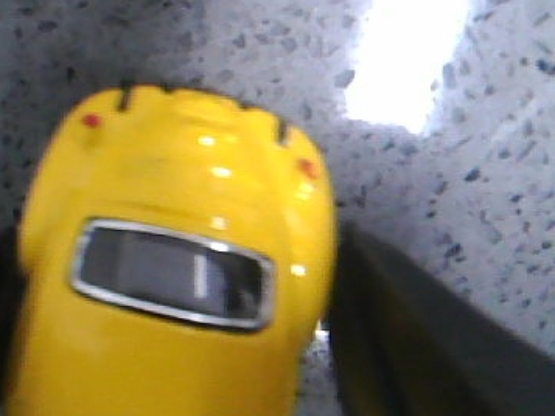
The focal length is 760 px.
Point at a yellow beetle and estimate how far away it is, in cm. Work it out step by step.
Pixel: (178, 241)
Edge pixels: (27, 294), (312, 334)
Size in pixels = √((312 − 27)² + (334 − 294)²) = 288 px
Real size ≈ 3.9 cm
Distance = focal length × real size / size in pixels = 760 × 3.9 / 288 = 10.3 cm
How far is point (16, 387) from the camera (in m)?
0.100
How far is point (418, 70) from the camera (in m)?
0.123
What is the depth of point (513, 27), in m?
0.121
